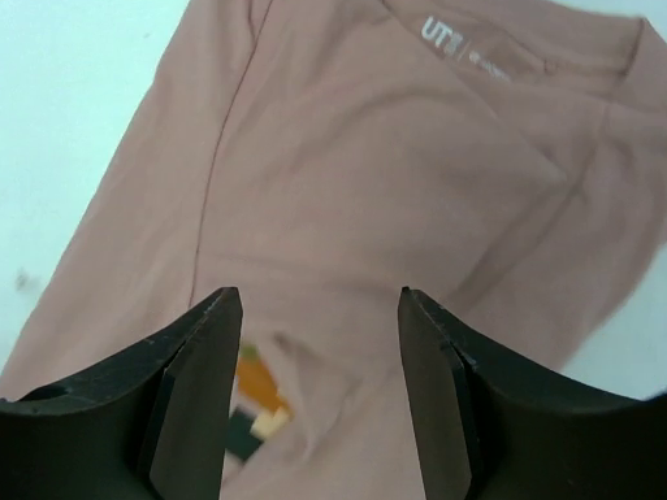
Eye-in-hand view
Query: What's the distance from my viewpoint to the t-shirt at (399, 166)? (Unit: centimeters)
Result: About 27.6 cm
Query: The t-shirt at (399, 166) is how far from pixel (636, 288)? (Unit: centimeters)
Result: About 13.9 cm
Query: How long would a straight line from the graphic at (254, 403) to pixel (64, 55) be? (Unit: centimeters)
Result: About 23.2 cm
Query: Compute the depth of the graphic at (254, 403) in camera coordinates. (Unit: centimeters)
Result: About 29.7 cm
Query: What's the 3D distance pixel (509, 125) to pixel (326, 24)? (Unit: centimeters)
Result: About 11.1 cm
